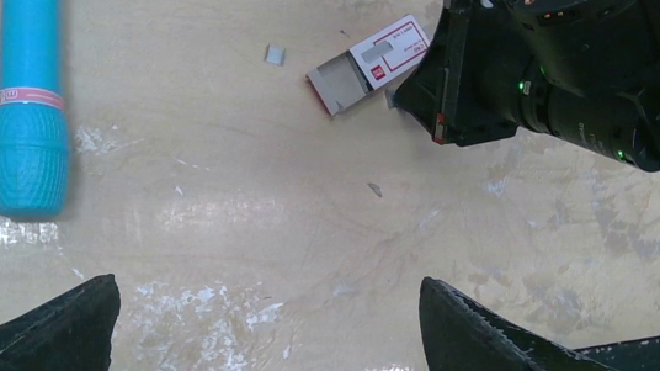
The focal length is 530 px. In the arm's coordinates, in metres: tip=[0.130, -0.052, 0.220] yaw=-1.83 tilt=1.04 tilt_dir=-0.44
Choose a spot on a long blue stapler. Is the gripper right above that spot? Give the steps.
Long blue stapler: pixel (28, 48)
Going straight down, the gripper lands at: (183, 288)
Gap right in the picture ≈ -0.099 m
Gap up in the picture ≈ 0.135 m
Picture right, in the arm's axes = (cos(yaw), sin(yaw)) = (cos(-1.83), sin(-1.83)) = (-0.256, -0.967)
Picture up, in the arm's axes = (-sin(yaw), cos(yaw)) = (0.967, -0.256)
Move = gap right * picture right + gap up * picture up = -0.099 * (-0.256, -0.967) + 0.135 * (0.967, -0.256) = (0.156, 0.061) m
New position = tip + move = (0.130, -0.052) + (0.156, 0.061) = (0.286, 0.009) m
Length of the move = sqrt(0.156^2 + 0.061^2) = 0.168 m
Lined up (within 0.02 m)? 0.168 >= 0.02, so no
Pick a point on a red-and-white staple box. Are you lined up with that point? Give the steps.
Red-and-white staple box: pixel (372, 64)
Going straight down, the gripper lands at: (183, 288)
Gap right in the picture ≈ 0.131 m
Gap up in the picture ≈ 0.168 m
Picture right, in the arm's axes = (cos(yaw), sin(yaw)) = (cos(-1.83), sin(-1.83)) = (-0.256, -0.967)
Picture up, in the arm's axes = (-sin(yaw), cos(yaw)) = (0.967, -0.256)
Move = gap right * picture right + gap up * picture up = 0.131 * (-0.256, -0.967) + 0.168 * (0.967, -0.256) = (0.129, -0.170) m
New position = tip + move = (0.130, -0.052) + (0.129, -0.170) = (0.259, -0.222) m
Length of the move = sqrt(0.129^2 + (-0.170)^2) = 0.213 m
Lined up (within 0.02 m)? 0.213 >= 0.02, so no
